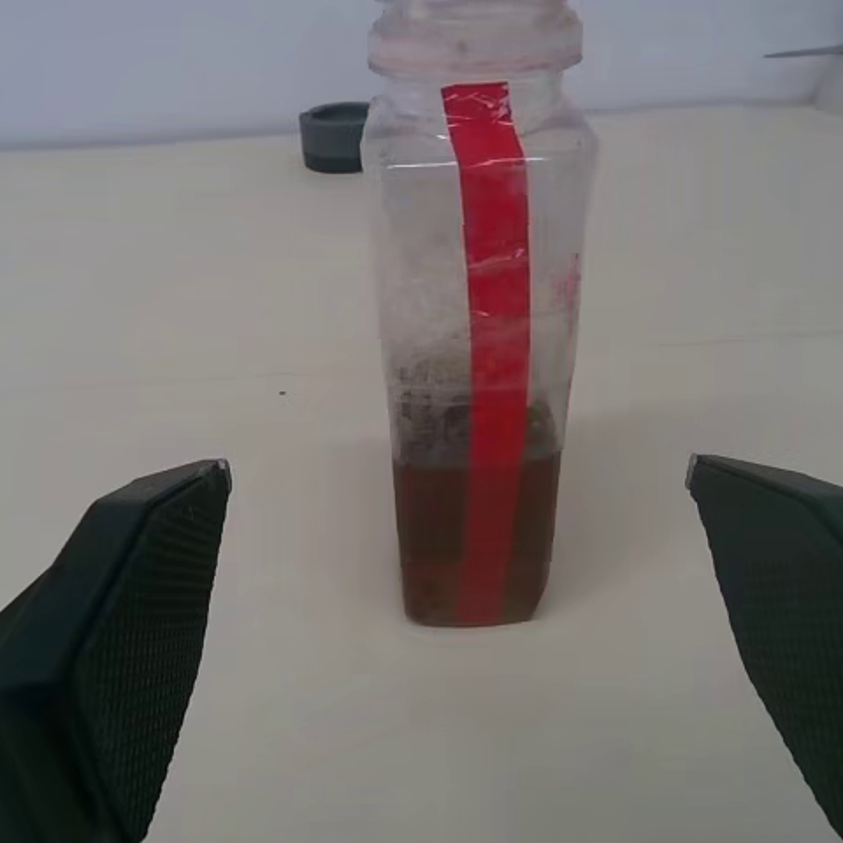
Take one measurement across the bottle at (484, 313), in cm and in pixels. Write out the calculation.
Actual span ≈ 4.4 cm
Opposite edges: (380, 313), (576, 313)
Span in pixels = 576 − 380 = 196 px
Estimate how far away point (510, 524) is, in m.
0.178
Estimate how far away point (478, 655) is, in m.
0.190
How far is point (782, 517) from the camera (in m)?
0.080
